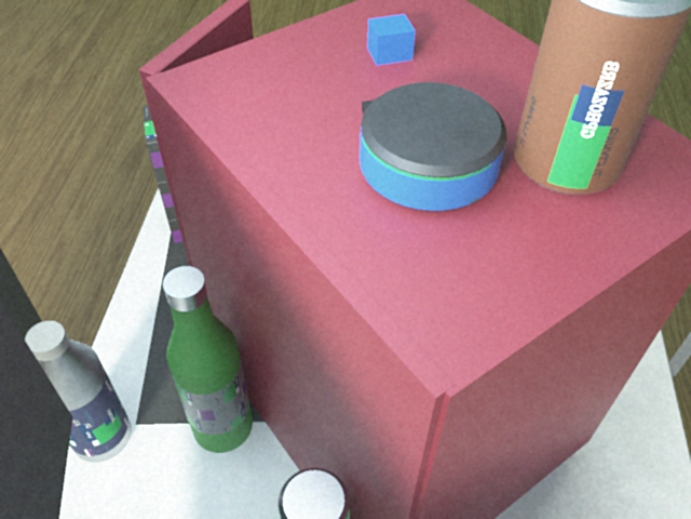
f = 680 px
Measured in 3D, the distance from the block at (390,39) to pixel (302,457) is 36.8 centimetres.
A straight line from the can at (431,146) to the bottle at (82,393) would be 37.3 centimetres long.
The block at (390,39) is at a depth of 47.7 centimetres.
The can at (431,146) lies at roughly 38.0 centimetres from the camera.
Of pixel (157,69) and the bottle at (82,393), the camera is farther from the bottle at (82,393).
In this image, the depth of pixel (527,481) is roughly 60.6 centimetres.
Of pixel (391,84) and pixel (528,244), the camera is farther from pixel (391,84).
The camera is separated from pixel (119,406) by 64.0 centimetres.
